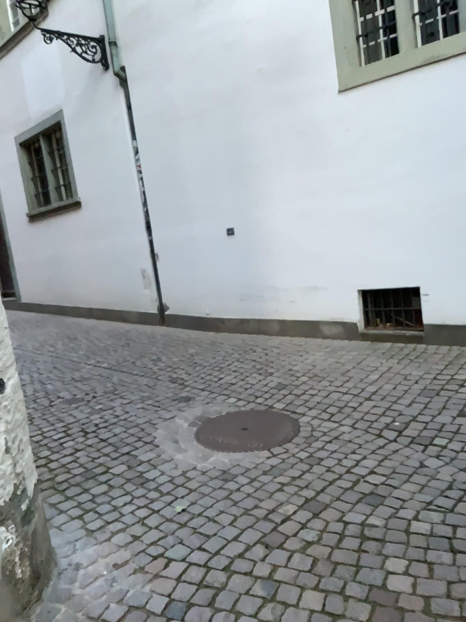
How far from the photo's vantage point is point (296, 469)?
9.54ft

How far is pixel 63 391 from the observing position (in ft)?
15.5

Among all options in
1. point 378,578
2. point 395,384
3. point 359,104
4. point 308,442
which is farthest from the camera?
point 359,104

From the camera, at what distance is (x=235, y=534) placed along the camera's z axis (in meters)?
2.33

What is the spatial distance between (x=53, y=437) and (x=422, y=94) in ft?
13.0

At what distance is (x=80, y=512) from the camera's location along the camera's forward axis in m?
2.64

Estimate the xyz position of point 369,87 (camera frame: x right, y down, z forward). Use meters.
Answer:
(1.22, -1.92, 4.60)

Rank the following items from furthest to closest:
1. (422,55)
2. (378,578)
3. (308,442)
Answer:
(422,55), (308,442), (378,578)

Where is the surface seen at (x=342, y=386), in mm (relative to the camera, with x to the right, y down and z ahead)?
(873, 649, 4105)

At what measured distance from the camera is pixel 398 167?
15.0ft

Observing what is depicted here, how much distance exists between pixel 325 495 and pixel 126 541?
0.98 m

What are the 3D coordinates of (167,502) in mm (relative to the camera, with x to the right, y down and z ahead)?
(-331, 1020, 2664)

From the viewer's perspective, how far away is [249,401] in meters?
4.09

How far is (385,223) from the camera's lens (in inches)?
187

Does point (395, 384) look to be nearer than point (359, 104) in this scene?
Yes

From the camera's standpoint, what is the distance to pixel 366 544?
2168 millimetres

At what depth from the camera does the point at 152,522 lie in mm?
2498

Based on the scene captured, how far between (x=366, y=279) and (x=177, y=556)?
135 inches

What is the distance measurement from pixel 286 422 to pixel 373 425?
1.96ft

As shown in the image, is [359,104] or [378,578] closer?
[378,578]

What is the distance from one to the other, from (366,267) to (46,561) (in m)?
3.79

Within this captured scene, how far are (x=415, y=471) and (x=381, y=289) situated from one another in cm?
242

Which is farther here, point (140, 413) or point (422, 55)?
point (422, 55)
